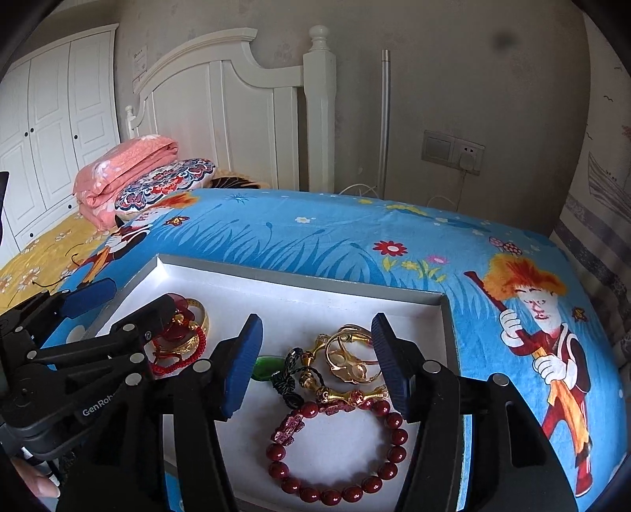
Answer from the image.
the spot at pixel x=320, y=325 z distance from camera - 19.2 cm
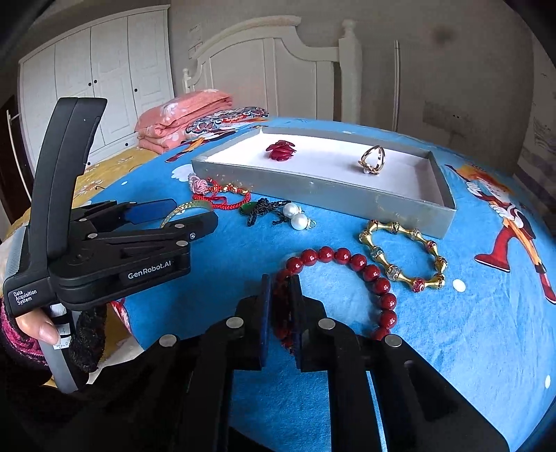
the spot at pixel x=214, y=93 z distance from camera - 108.1 cm
